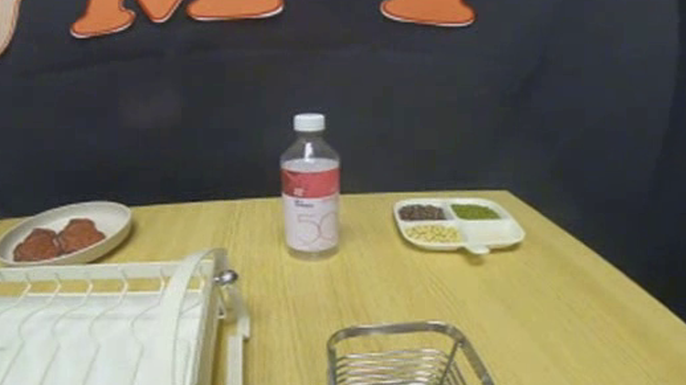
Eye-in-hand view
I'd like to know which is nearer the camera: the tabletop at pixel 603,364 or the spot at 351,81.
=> the tabletop at pixel 603,364
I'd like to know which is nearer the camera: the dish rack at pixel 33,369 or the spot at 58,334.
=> the dish rack at pixel 33,369
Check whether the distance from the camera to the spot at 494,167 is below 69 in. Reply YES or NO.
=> YES
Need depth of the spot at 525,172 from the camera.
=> 724 mm
